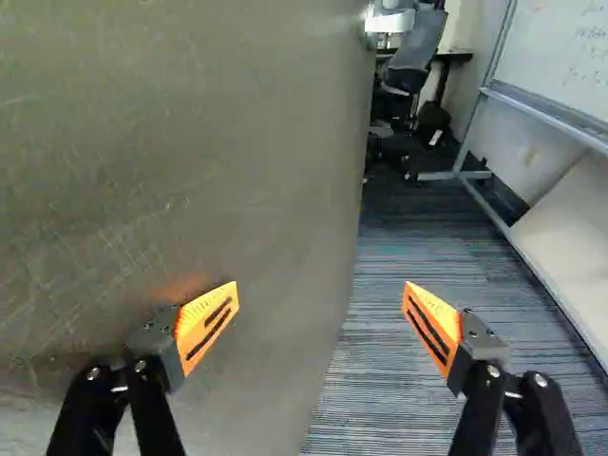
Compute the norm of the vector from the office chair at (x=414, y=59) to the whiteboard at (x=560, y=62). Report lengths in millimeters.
Looks like 801 mm.
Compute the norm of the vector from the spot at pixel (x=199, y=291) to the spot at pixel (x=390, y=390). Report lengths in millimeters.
Looks like 913 mm.
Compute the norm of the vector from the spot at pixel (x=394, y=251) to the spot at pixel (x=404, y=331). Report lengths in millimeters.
Looks like 467 mm.
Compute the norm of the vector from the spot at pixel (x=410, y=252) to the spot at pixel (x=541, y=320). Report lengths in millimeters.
Looks like 617 mm.
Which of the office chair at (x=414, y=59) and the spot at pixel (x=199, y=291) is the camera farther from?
The office chair at (x=414, y=59) is farther.
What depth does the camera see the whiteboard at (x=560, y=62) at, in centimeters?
Roughly 85.9 cm.
